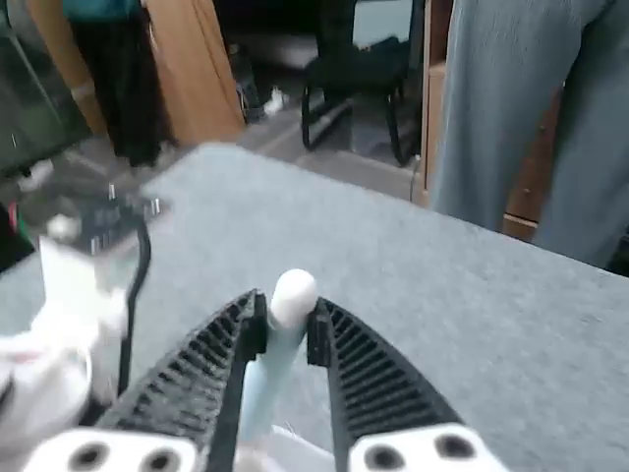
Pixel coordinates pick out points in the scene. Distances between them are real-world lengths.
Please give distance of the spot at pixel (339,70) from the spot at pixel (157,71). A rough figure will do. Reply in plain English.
About 819 mm.
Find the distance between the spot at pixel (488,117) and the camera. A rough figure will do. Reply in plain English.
682 mm from the camera.
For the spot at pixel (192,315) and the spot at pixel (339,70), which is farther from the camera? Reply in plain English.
The spot at pixel (339,70).
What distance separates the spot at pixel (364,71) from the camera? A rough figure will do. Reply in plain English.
Roughly 1584 mm.
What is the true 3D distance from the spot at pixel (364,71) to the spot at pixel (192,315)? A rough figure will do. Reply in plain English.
Somewhere around 1334 mm.
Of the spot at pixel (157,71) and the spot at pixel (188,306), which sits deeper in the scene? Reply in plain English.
That would be the spot at pixel (157,71).
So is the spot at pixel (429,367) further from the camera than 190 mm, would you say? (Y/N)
Y
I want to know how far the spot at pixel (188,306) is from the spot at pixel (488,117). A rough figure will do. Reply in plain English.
I'd say 518 mm.
